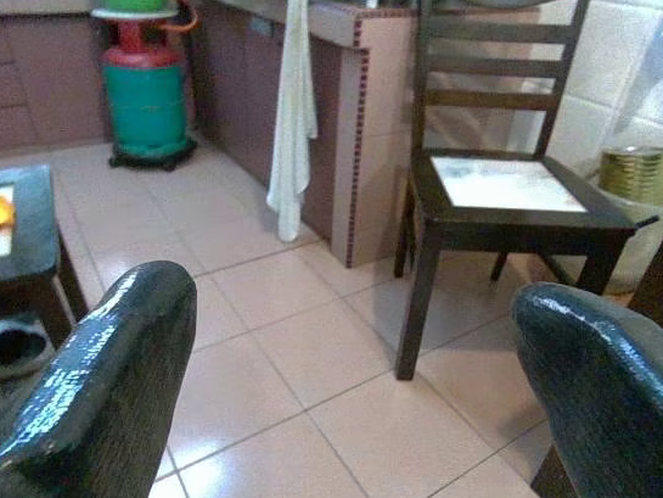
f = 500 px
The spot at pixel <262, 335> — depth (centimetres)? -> Roughly 117.4 centimeters
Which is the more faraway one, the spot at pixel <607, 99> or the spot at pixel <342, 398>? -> The spot at pixel <607, 99>
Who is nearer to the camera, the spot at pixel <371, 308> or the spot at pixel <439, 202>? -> The spot at pixel <439, 202>
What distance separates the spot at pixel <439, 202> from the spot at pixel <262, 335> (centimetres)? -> Roughly 52.6 centimeters
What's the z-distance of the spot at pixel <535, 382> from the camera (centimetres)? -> Roughly 9.3 centimeters
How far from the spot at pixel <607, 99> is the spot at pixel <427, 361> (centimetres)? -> Roughly 80.7 centimeters
